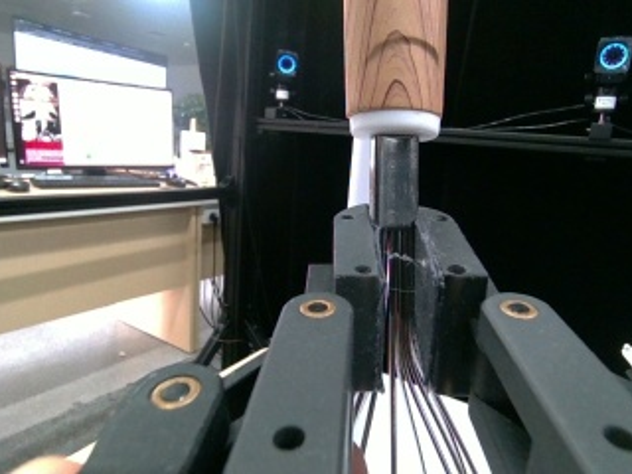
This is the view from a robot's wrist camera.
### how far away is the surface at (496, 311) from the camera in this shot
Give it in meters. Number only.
0.07

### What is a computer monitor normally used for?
It is used to display images and text from a computer.

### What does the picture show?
A dark gripper holds a wire-bristled tool with a wood-patterned handle, with black curtains, two devices with glowing blue rings, and a desk with a monitor behind it.

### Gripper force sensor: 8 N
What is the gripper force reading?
8 N

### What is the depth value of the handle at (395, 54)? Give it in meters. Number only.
0.10

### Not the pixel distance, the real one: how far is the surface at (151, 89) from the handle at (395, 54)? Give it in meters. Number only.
2.16

